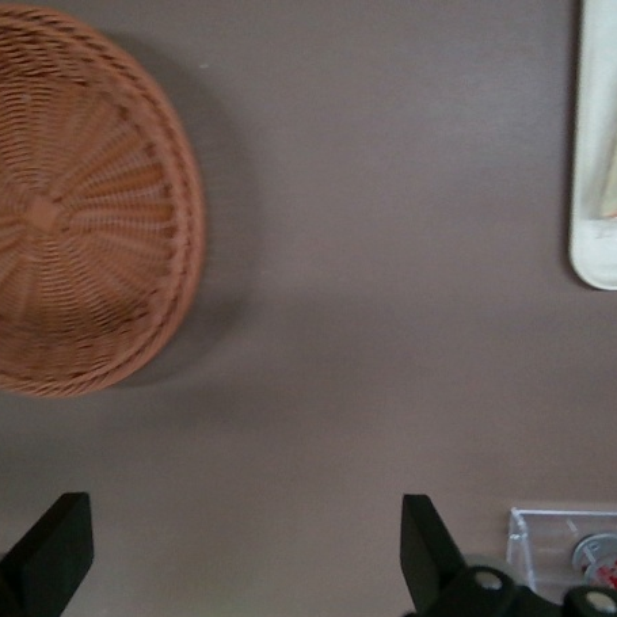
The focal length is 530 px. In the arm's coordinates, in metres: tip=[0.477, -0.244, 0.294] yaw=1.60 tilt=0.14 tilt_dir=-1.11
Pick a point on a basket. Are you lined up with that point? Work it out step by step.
Basket: at (29, 186)
Spot straight below the gripper: (318, 316)
Gap right in the image: about -0.240 m
Gap up in the image: about 0.111 m
Image right, in the arm's axes = (cos(yaw), sin(yaw)) = (cos(1.60), sin(1.60)) = (-0.029, 1.000)
Image up, in the arm's axes = (-sin(yaw), cos(yaw)) = (-1.000, -0.029)
Move = gap right * image right + gap up * image up = -0.240 * (-0.029, 1.000) + 0.111 * (-1.000, -0.029) = (-0.104, -0.243) m
New position = tip + move = (0.477, -0.244) + (-0.104, -0.243) = (0.373, -0.487) m
Length of the move = sqrt((-0.104)^2 + (-0.243)^2) = 0.264 m
Lined up (within 0.02 m)? 0.264 >= 0.02, so no
